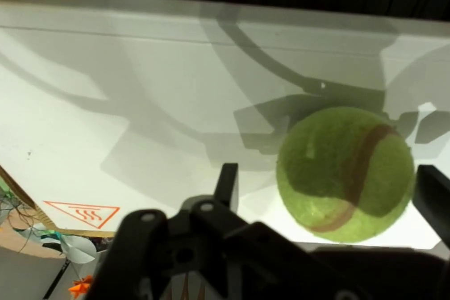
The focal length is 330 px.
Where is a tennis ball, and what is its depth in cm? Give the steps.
Location: (347, 168)
Edge pixels: (303, 119), (386, 228)
Size in pixels = √((386 - 303)² + (228 - 119)²) = 137 px
Real size ≈ 6.0 cm
Distance = focal length · real size / size in pixels = 330 · 6.0 / 137 = 14.5 cm
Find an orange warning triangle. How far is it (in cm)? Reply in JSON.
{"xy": [94, 214], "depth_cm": 25.5}
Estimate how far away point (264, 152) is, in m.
0.195
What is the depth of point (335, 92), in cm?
16.2
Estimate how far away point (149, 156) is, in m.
0.197
